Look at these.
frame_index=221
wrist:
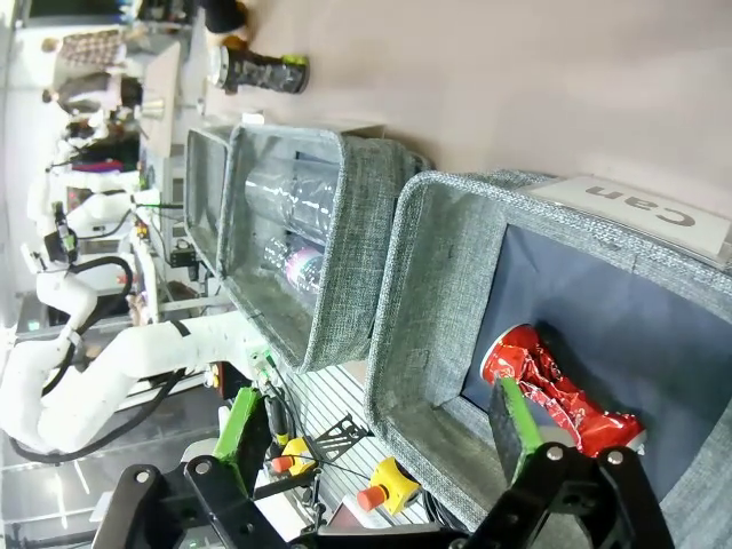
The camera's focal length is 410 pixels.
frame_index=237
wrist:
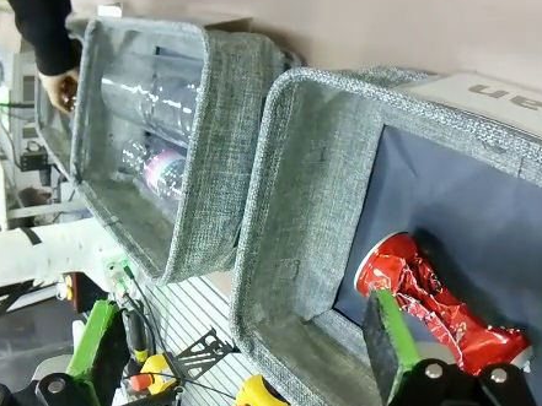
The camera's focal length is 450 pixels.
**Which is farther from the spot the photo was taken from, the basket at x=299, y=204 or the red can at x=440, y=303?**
The basket.

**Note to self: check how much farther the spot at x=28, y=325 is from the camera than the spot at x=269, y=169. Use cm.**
About 306.9 cm.

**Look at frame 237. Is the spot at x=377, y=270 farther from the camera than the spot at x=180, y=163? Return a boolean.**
False

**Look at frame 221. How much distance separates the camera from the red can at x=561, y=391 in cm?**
About 24.5 cm.

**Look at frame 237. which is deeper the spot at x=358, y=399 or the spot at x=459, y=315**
The spot at x=358, y=399.

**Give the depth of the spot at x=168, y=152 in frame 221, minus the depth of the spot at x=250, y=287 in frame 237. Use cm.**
157.5 cm.

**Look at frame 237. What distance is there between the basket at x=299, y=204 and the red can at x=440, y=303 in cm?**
About 13.3 cm.

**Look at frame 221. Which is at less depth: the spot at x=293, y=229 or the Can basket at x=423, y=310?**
The Can basket at x=423, y=310.

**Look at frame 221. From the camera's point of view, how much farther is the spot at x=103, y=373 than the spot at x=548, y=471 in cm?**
About 64.4 cm.

